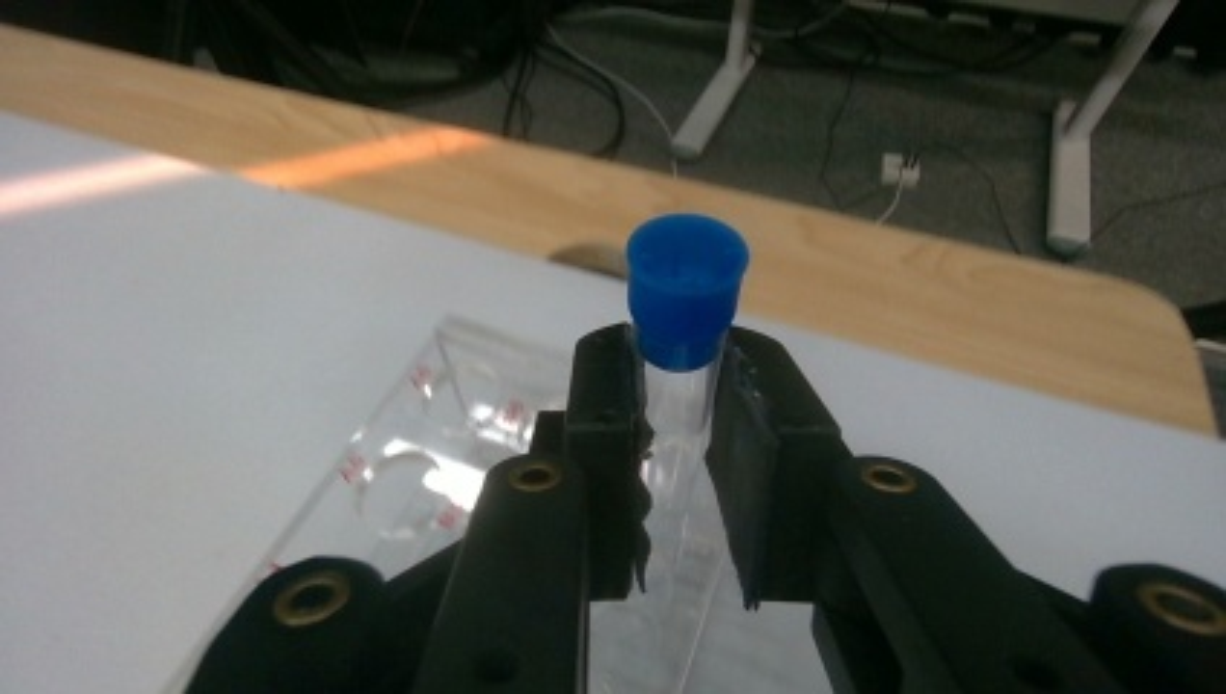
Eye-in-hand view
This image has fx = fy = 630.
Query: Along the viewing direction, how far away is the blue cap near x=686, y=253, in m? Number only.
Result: 0.070
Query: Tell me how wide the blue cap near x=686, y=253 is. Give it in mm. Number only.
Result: 12
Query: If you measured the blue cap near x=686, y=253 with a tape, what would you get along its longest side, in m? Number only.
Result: 0.019
